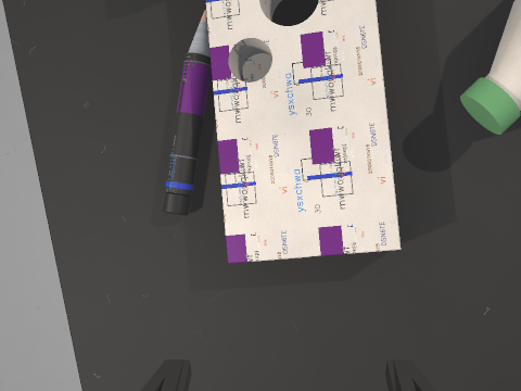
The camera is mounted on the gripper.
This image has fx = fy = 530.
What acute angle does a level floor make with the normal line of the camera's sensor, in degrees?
77 deg
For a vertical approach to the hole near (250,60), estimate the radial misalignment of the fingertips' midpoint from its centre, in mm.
132 millimetres
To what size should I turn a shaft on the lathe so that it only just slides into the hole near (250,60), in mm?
26 millimetres
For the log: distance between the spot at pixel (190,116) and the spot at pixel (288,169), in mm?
77 millimetres
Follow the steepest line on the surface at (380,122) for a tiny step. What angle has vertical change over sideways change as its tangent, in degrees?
0 deg
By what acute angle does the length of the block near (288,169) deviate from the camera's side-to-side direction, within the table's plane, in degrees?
85 deg
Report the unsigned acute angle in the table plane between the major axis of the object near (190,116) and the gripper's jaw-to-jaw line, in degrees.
82 deg
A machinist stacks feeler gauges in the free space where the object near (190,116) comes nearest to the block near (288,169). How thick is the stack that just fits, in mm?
7 millimetres
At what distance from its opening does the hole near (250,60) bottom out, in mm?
30 millimetres
